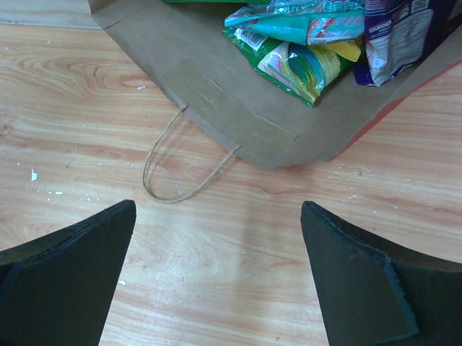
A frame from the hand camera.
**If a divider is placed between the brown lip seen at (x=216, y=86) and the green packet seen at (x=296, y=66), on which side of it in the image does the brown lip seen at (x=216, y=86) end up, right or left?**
Left.

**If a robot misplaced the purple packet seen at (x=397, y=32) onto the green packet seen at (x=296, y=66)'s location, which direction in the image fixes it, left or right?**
Right.

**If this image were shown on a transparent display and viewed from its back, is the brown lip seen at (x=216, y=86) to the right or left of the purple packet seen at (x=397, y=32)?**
Right.

